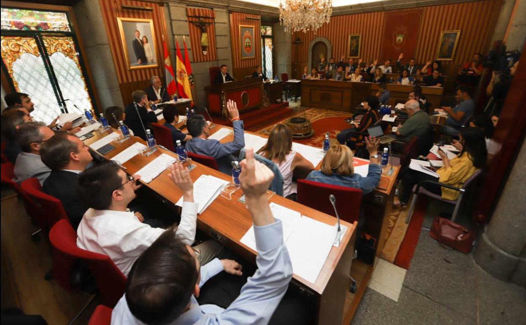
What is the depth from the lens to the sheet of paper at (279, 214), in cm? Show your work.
Edges: (289, 208), (254, 250)
Physical size across the view: about 33.0 cm
Apparent size = sqrt((289 - 254)^2 + (250 - 208)^2) = 55 px
Focal length: about 250 px
Depth = focal length * physical size / apparent size = 250 * 33.0 / 55 = 150.0 cm
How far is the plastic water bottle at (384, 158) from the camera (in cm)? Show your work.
Edges: (385, 147), (383, 169)
Physical size across the view: about 21.4 cm
Apparent size = sqrt((385 - 383)^2 + (169 - 147)^2) = 22 px
Depth = focal length * physical size / apparent size = 250 * 21.4 / 22 = 243.2 cm
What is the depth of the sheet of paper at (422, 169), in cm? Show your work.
Edges: (409, 164), (439, 174)
Physical size across the view: about 36.9 cm
Apparent size = sqrt((439 - 409)^2 + (174 - 164)^2) = 32 px
Depth = focal length * physical size / apparent size = 250 * 36.9 / 32 = 288.3 cm
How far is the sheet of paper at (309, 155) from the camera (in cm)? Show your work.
Edges: (292, 142), (319, 162)
Physical size across the view: about 39.6 cm
Apparent size = sqrt((319 - 292)^2 + (162 - 142)^2) = 34 px
Depth = focal length * physical size / apparent size = 250 * 39.6 / 34 = 291.2 cm
